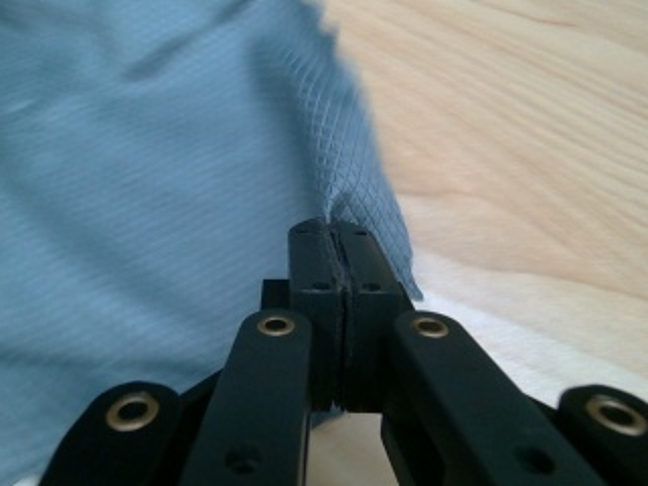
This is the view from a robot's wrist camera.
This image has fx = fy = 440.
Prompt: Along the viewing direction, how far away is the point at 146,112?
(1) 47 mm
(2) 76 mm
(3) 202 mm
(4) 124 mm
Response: (4)

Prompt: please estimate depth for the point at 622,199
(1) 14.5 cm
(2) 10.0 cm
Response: (1)

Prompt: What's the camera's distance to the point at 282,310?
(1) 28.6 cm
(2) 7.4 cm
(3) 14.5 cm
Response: (2)

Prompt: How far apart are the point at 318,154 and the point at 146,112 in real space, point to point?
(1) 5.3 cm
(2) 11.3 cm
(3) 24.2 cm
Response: (1)

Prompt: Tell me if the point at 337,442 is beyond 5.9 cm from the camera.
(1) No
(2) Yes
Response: (2)

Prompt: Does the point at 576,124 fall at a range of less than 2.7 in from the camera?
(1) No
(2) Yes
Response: (1)

